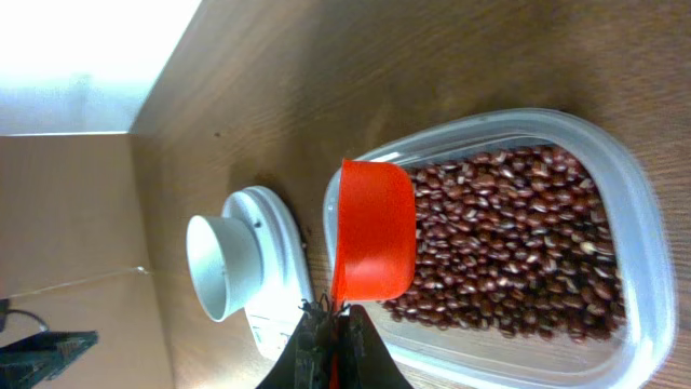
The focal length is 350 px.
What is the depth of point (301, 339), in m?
0.071
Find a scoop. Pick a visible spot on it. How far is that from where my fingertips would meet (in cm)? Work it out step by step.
Where the fingertips would meet: pixel (341, 322), depth ≈ 9.5 cm
Scoop: pixel (375, 244), depth ≈ 12.1 cm
Ahead = object depth - fingertip depth = 12.1 - 9.5 = 2.6 cm
Right of the fingertips ≈ 1.1 cm
Down from the fingertips ≈ -1.7 cm
Total distance = √(ahead² + right² + down²) = √(2.6² + 1.1² + (-1.7)²) = 3.3 cm
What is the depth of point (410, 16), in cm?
24.6
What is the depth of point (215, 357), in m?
0.696
